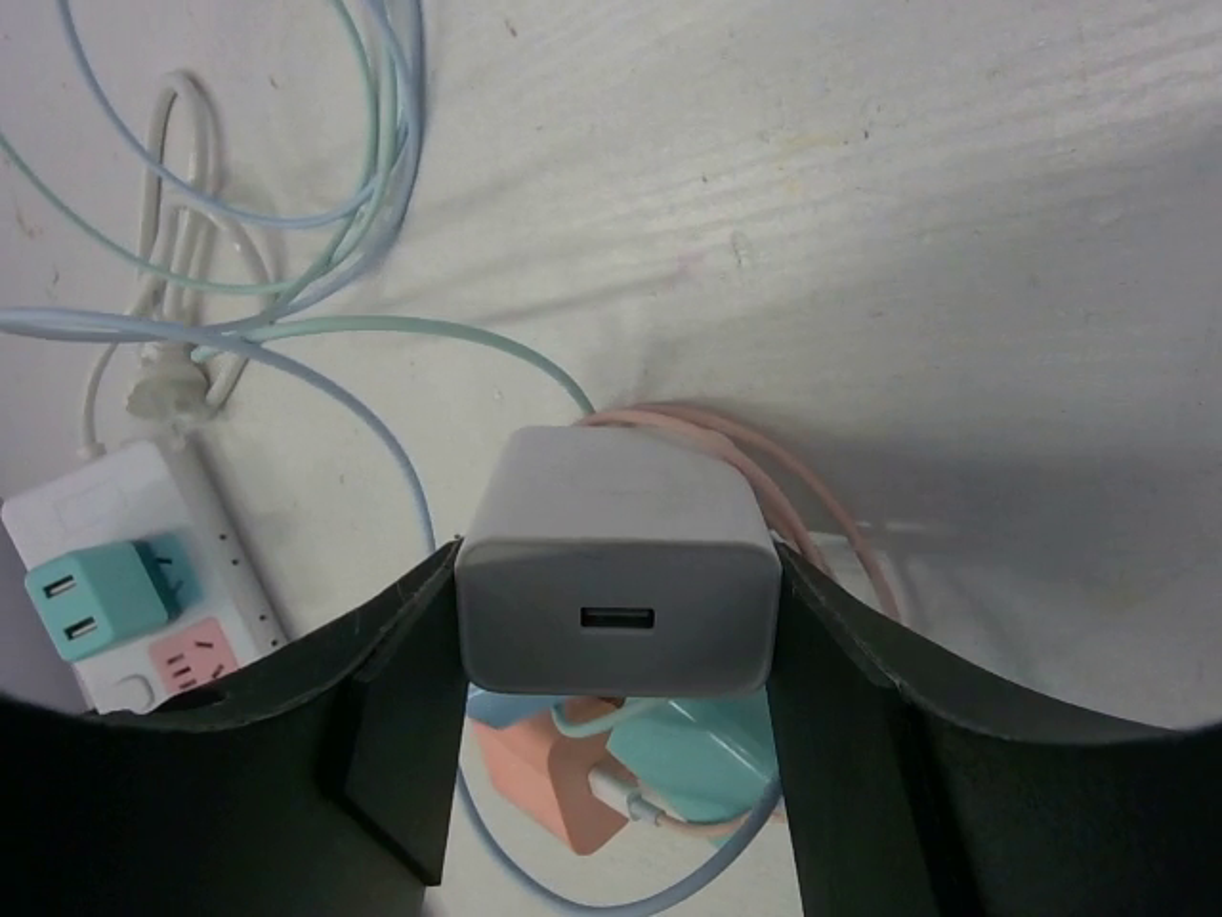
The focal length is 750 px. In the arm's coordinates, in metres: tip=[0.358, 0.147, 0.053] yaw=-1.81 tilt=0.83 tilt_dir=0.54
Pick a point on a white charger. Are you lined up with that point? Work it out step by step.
White charger: pixel (617, 572)
Spot straight below the gripper: (619, 560)
Error right in the image ≈ 0.019 m
Error up in the image ≈ 0.014 m
Image right, in the arm's axes = (cos(yaw), sin(yaw)) = (cos(-1.81), sin(-1.81)) = (-0.237, -0.972)
Image up, in the arm's axes = (-sin(yaw), cos(yaw)) = (0.972, -0.237)
Move = error right × image right + error up × image up = 0.019 × (-0.237, -0.972) + 0.014 × (0.972, -0.237) = (0.009, -0.022) m
New position = tip + move = (0.358, 0.147) + (0.009, -0.022) = (0.367, 0.125) m
Distance to move = √(0.009² + (-0.022)²) = 0.024 m
Lined up (within 0.02 m)? 0.024 ≥ 0.02, so no
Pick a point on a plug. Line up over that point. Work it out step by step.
Plug: pixel (100, 597)
Spot straight below the gripper: (619, 560)
Error right in the image ≈ -0.217 m
Error up in the image ≈ -0.066 m
Image right, in the arm's axes = (cos(yaw), sin(yaw)) = (cos(-1.81), sin(-1.81)) = (-0.237, -0.972)
Image up, in the arm's axes = (-sin(yaw), cos(yaw)) = (0.972, -0.237)
Move = error right × image right + error up × image up = -0.217 × (-0.237, -0.972) + (-0.066) × (0.972, -0.237) = (-0.013, 0.227) m
New position = tip + move = (0.358, 0.147) + (-0.013, 0.227) = (0.345, 0.374) m
Distance to move = √((-0.013)² + 0.227²) = 0.227 m
Lined up already (within 0.02 m)? 0.227 ≥ 0.02, so no
